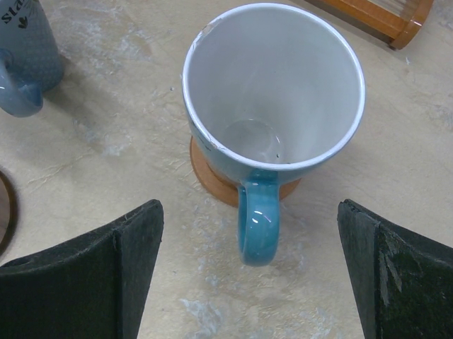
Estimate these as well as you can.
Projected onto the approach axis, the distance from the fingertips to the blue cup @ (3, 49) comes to 8 centimetres.
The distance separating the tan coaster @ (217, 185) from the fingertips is 8 centimetres.
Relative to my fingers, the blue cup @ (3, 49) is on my left.
